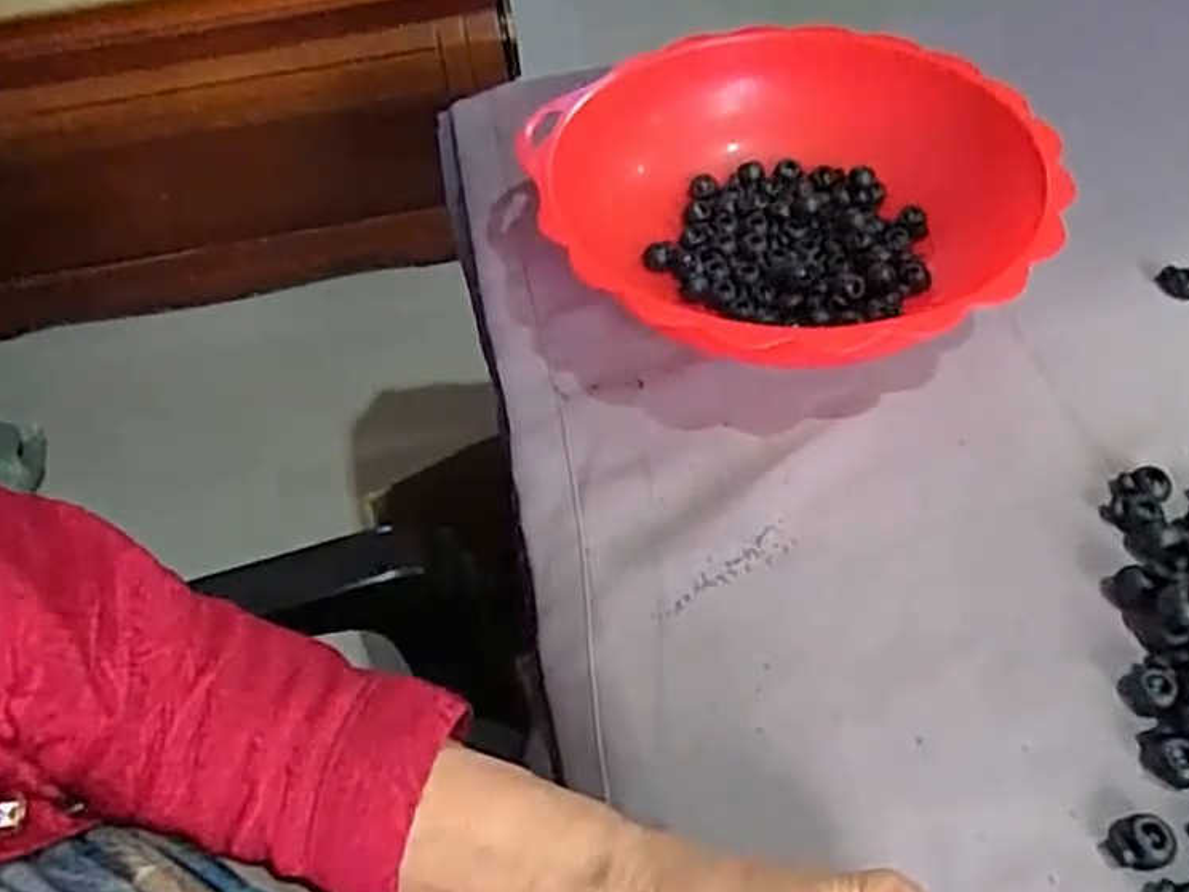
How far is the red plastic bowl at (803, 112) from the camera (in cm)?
50.7
